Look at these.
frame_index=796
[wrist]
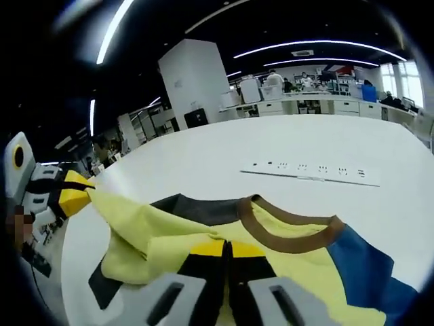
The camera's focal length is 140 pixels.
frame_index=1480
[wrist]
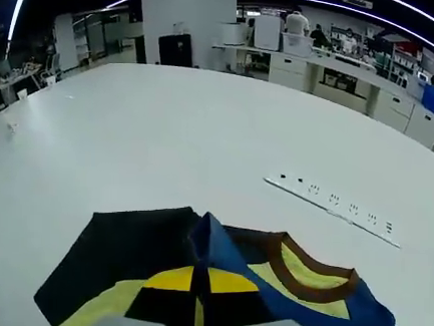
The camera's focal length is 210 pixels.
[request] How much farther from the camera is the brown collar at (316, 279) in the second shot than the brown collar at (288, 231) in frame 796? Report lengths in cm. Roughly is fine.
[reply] 6 cm
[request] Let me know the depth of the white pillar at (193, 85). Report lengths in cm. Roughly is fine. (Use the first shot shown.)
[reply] about 227 cm
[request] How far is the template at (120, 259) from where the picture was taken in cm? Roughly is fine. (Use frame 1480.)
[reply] about 23 cm
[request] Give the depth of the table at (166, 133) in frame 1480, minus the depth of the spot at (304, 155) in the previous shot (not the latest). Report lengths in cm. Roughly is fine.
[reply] 19 cm
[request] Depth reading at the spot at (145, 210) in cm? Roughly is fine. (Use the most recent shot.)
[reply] about 29 cm
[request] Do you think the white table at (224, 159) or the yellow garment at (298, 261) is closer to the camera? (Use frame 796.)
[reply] the yellow garment
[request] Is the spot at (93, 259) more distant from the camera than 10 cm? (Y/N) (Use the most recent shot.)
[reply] Y
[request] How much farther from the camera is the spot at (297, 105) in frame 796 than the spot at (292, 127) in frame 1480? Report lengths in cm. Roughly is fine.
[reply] 310 cm
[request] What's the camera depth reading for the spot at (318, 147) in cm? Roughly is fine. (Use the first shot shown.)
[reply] about 31 cm
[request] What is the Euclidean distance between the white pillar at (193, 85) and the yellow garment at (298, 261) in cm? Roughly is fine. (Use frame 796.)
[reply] about 286 cm
